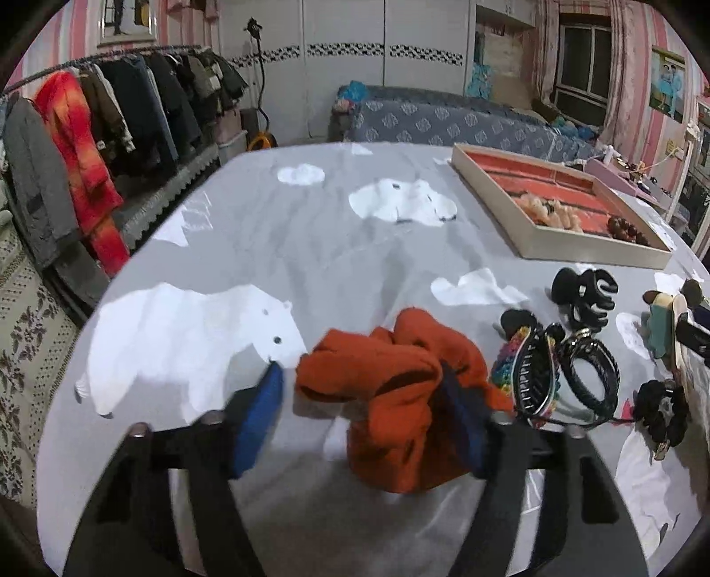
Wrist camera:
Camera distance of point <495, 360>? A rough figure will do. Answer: roughly 6 inches
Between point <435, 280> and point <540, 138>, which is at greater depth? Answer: point <540, 138>
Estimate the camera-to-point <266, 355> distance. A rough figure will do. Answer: roughly 6 inches
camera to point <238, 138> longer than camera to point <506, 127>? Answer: yes
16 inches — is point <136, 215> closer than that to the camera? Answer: no
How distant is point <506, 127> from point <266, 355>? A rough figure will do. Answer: roughly 67 inches
